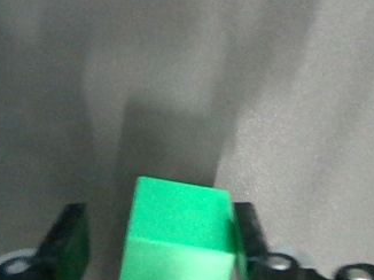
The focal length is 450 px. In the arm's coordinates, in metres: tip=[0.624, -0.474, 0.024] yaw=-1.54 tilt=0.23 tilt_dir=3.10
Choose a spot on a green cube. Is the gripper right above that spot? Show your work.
Green cube: at (175, 253)
Spot straight below the gripper: (160, 245)
Error right in the image ≈ 0.006 m
Error up in the image ≈ 0.010 m
Image right, in the arm's axes = (cos(yaw), sin(yaw)) = (cos(-1.54), sin(-1.54)) = (0.031, -1.000)
Image up, in the arm's axes = (-sin(yaw), cos(yaw)) = (1.000, 0.031)
Move = error right × image right + error up × image up = 0.006 × (0.031, -1.000) + 0.010 × (1.000, 0.031) = (0.010, -0.006) m
New position = tip + move = (0.624, -0.474) + (0.010, -0.006) = (0.634, -0.480) m
Distance to move = √(0.010² + (-0.006)²) = 0.012 m
Lined up (within 0.02 m)? 0.012 < 0.02, so yes
